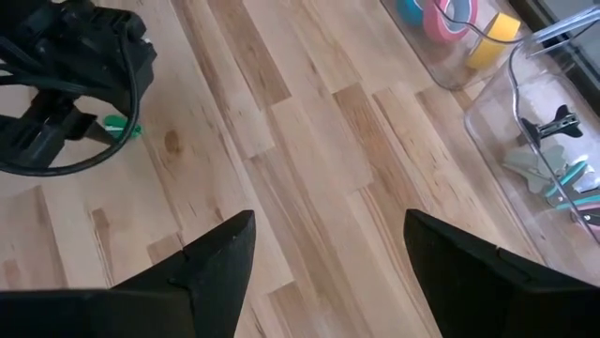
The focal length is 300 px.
Query: How far apart, point to point, are the surface at (197, 313) and the surface at (284, 139)?
Result: 30.8 cm
Query: How far apart, point to point, are the surface at (33, 163) and the surface at (136, 36)?
Result: 13.0 cm
Query: How far apart, point to point, are the surface at (440, 308) and the surface at (491, 159)?
Result: 32.7 cm
